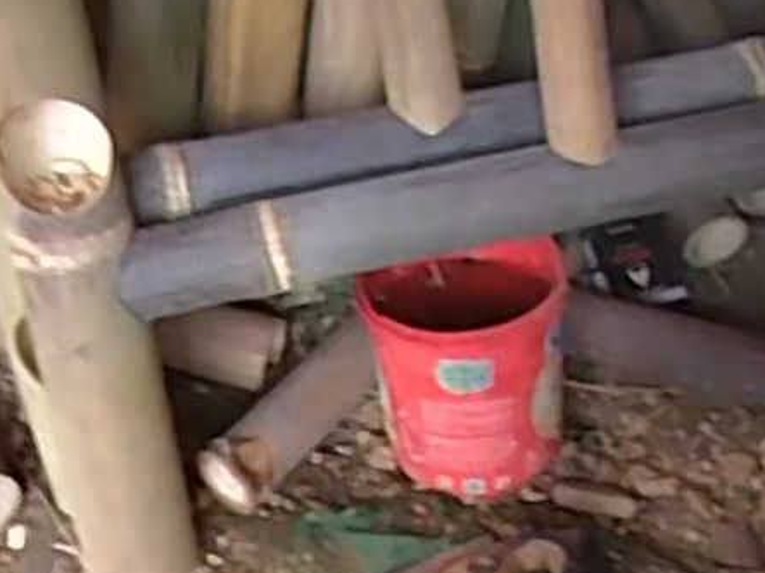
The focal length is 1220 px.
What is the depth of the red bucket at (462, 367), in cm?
87.9
